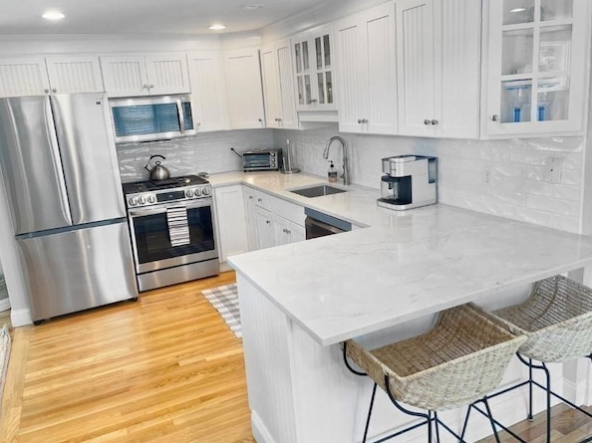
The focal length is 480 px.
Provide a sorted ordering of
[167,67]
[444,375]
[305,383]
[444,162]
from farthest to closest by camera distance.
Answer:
[167,67]
[444,162]
[305,383]
[444,375]

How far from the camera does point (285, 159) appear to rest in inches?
207

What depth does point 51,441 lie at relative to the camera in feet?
8.26

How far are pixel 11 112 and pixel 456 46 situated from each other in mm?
3170

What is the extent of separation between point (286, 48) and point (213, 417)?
308 cm

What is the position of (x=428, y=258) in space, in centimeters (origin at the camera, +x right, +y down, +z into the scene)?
(58, 16, 212)

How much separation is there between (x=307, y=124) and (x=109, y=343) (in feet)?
7.97

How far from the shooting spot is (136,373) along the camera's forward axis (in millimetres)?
3107

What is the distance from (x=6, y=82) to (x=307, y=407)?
3783mm

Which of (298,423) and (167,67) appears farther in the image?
(167,67)

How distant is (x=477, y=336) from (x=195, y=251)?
3.24 m

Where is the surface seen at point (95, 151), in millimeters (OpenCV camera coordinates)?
(-1641, -570, 3895)

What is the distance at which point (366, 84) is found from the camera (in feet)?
10.7

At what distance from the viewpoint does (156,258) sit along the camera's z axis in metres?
4.49

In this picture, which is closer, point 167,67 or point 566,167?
point 566,167

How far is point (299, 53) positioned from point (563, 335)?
309cm

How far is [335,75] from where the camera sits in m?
3.56

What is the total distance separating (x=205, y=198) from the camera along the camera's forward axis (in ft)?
15.0

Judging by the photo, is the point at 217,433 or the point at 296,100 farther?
the point at 296,100

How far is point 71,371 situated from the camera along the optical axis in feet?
10.5

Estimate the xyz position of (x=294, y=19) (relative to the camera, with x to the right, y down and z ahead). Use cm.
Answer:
(-1, -169, 398)

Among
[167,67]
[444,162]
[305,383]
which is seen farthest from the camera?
[167,67]

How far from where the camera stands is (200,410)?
8.78 feet
